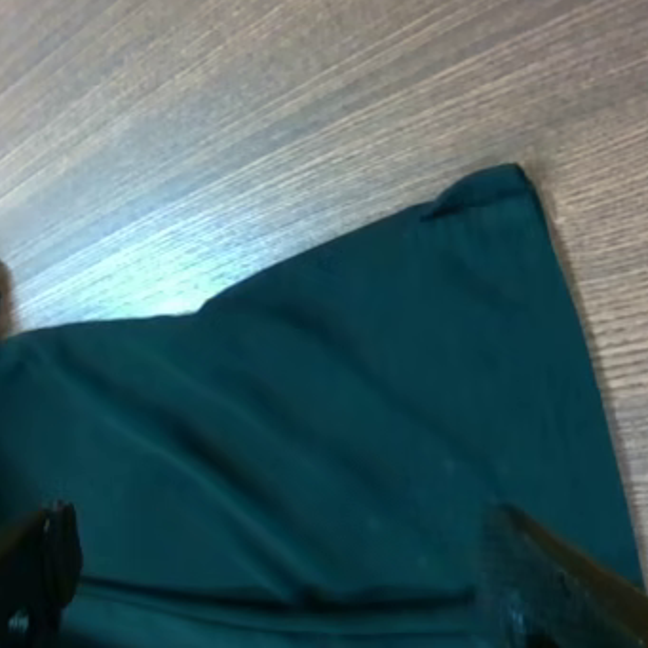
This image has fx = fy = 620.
from the fingertips, is the dark fabric at pixel column 278, row 438 under 10 centimetres away
Reply YES or NO. -> NO
